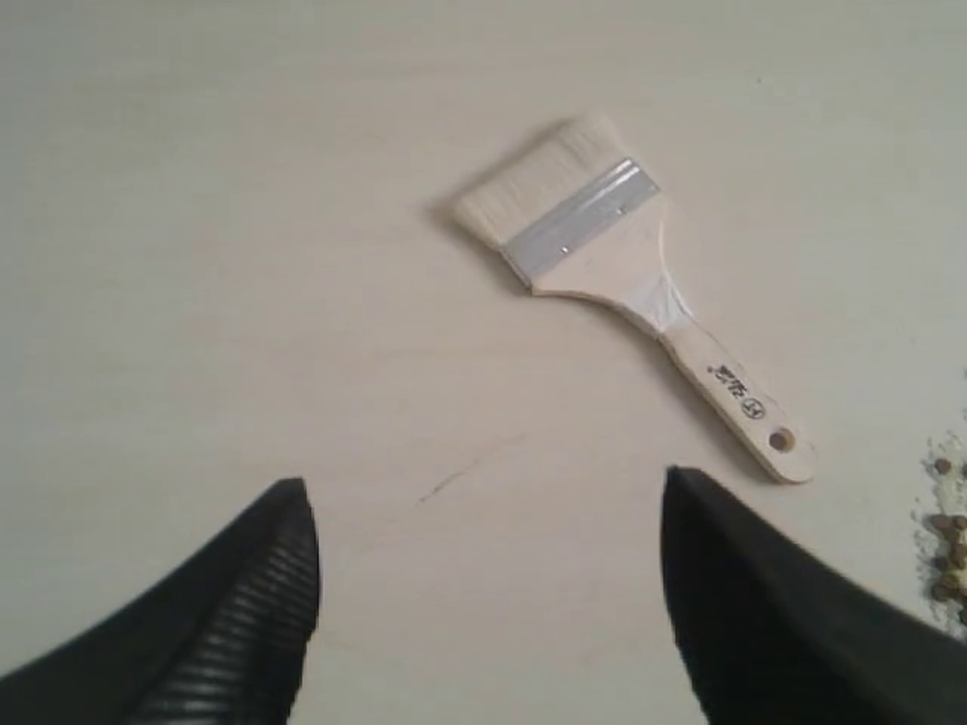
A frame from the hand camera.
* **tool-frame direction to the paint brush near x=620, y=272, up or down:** down
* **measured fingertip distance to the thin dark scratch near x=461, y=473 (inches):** 10.7
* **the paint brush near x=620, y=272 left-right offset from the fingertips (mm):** 76 right
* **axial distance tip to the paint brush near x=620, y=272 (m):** 0.297
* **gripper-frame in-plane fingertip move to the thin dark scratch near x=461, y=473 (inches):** 0.5 left; 5.3 down
